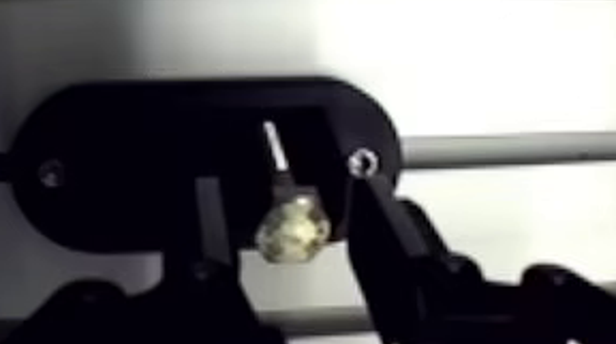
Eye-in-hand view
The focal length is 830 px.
### How far is the black oval holder at [120, 161] from where the picture was taken? Roughly is fine.
About 21 cm.

### I'd like the distance from the camera to the surface at [418, 86]. Roughly is fine.
About 23 cm.

### what is distance of the surface at [137, 259] to the camera
Roughly is fine.
About 23 cm.

### What's the depth of the surface at [407, 137] in this frame? Roughly is fine.
About 23 cm.

### Depth estimate for the surface at [409, 150], please. Roughly is fine.
About 24 cm.

### How far does the camera sit from the surface at [343, 133]? Roughly is fine.
About 22 cm.

### Tell me how far into the scene the surface at [542, 191] sits, measured from the camera. Roughly is fine.
About 24 cm.

